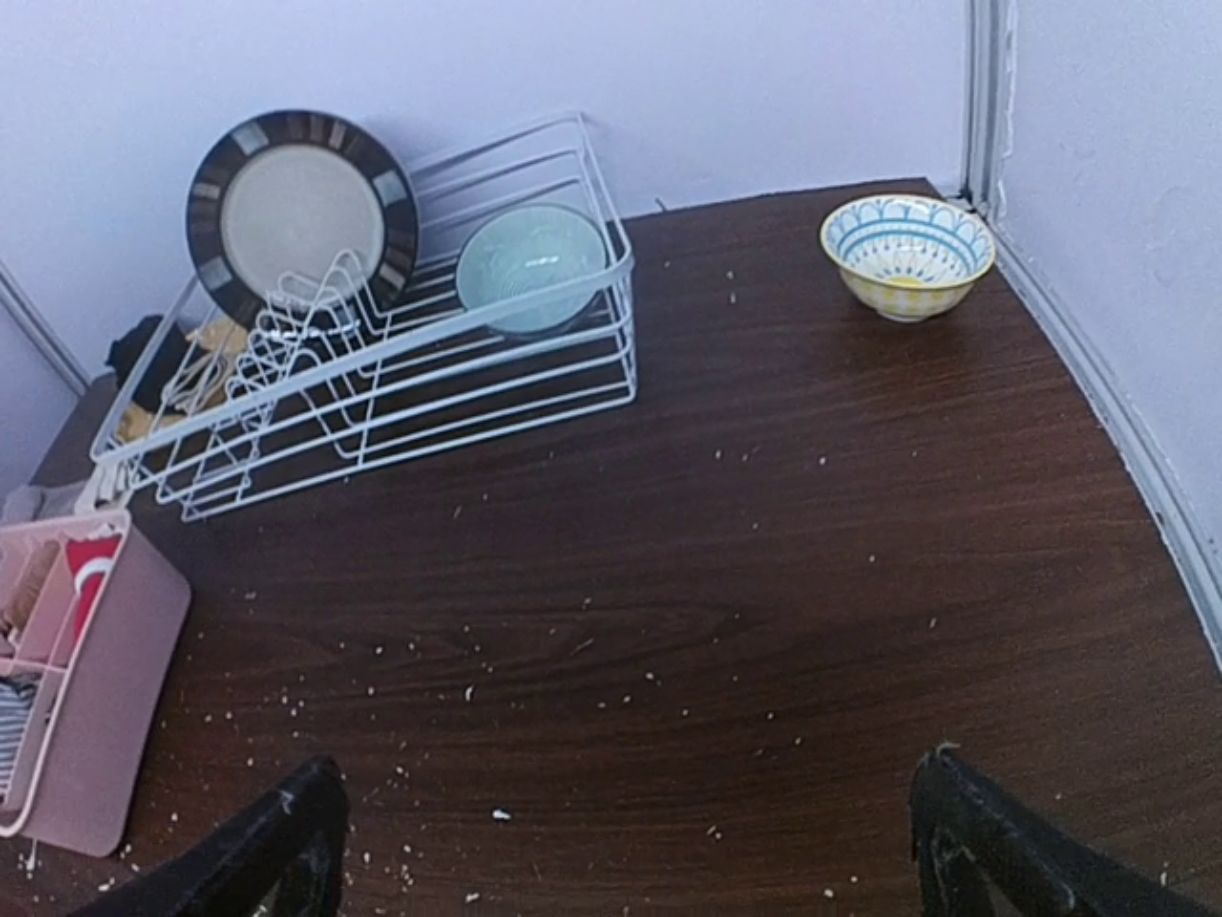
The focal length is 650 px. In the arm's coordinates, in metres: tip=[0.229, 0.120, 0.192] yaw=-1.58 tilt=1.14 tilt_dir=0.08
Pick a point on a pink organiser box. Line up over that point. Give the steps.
Pink organiser box: pixel (100, 688)
Where the gripper would land: (725, 875)
Offset right in the picture ~ -0.360 m
Offset up in the picture ~ 0.071 m
Picture right, in the arm's axes = (cos(yaw), sin(yaw)) = (cos(-1.58), sin(-1.58)) = (-0.009, -1.000)
Picture up, in the arm's axes = (-sin(yaw), cos(yaw)) = (1.000, -0.009)
Move = offset right * picture right + offset up * picture up = -0.360 * (-0.009, -1.000) + 0.071 * (1.000, -0.009) = (0.074, 0.359) m
New position = tip + move = (0.229, 0.120) + (0.074, 0.359) = (0.303, 0.479) m
Length of the move = sqrt(0.074**2 + 0.359**2) = 0.367 m
Lined up before the move (within 0.02 m)? 0.367 >= 0.02, so no
